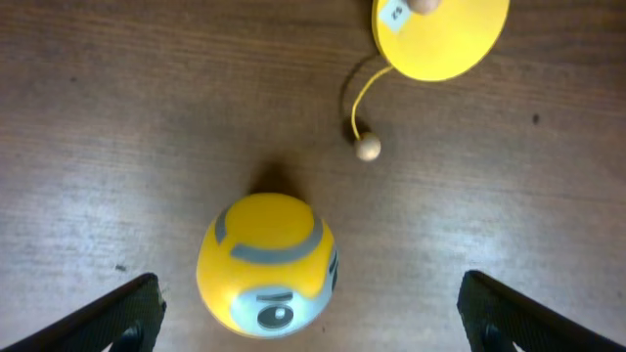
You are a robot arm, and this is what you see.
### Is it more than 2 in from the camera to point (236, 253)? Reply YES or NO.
YES

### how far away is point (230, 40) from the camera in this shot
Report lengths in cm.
13 cm

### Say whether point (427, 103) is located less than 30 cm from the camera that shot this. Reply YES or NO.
YES

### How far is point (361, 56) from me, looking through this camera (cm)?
13 cm

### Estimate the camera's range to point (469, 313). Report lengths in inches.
4 in

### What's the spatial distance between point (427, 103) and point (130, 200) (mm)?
149 mm

